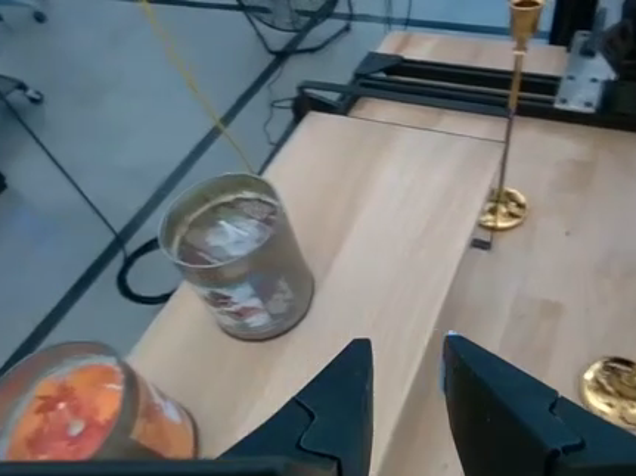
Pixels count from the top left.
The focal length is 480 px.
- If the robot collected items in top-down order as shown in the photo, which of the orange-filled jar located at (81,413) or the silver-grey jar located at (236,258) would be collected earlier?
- the silver-grey jar
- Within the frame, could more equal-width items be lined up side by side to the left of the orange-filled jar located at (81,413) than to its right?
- no
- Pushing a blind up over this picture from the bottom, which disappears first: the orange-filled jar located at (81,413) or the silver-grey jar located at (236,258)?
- the orange-filled jar
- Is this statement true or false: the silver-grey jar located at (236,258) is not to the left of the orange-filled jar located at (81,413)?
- true
